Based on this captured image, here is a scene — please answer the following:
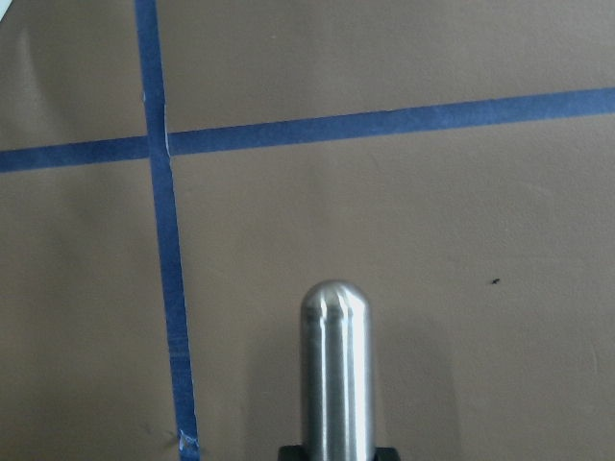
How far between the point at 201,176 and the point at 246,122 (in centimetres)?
3.0

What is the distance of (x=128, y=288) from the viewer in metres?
0.200

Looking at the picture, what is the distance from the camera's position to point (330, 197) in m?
0.185

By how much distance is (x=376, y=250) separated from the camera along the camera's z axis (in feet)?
0.604

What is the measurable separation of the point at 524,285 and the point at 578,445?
69 millimetres

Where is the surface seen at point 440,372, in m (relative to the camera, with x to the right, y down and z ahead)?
(0.055, 0.057, 0.184)

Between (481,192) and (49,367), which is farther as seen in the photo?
(49,367)

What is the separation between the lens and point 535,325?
178 millimetres

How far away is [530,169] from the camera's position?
0.572 feet

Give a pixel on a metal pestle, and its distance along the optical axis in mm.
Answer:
(335, 374), 178 mm

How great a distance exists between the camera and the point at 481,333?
181 millimetres

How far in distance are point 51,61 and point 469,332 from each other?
0.214 metres

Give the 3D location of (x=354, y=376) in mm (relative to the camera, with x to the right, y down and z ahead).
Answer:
(18, 57, 179)

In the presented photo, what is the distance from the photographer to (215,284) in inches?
7.65

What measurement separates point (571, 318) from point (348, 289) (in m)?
0.088

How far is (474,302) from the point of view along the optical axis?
180 mm

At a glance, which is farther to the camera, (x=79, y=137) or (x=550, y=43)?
(x=79, y=137)
